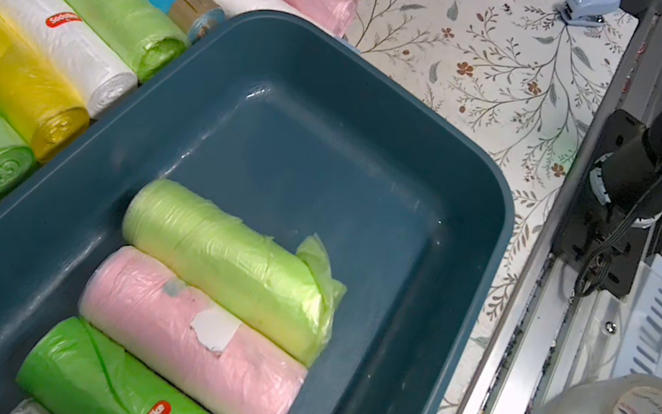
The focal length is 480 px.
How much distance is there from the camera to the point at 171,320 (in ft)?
0.88

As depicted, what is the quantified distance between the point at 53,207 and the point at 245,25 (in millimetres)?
178

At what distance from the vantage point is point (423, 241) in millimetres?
396

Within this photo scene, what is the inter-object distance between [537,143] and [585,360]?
0.19 m

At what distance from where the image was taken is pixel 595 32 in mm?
582

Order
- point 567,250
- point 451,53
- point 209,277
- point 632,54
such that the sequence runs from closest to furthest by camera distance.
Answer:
point 209,277
point 567,250
point 451,53
point 632,54

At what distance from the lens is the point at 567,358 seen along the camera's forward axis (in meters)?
0.39

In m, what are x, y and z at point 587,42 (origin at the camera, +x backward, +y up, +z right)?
(-0.571, 0.180, 0.296)

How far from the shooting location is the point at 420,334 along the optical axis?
1.103 feet

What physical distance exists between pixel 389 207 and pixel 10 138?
27.6cm

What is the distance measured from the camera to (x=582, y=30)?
577mm

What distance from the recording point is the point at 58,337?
0.845ft

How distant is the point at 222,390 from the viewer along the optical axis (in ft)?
0.86

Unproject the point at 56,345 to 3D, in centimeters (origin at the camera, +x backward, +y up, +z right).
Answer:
(-25.5, -6.9, -14.8)

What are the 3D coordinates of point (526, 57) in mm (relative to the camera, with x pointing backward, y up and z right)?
(-531, 153, 210)

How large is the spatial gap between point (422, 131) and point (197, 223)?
0.590 feet

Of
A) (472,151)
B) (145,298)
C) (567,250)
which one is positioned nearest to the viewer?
(145,298)

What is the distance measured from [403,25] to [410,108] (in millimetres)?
178

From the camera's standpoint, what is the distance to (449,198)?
39.2 cm

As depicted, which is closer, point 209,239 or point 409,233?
point 209,239

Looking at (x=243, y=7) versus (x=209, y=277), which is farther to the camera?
(x=243, y=7)

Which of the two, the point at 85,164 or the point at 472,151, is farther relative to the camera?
the point at 472,151
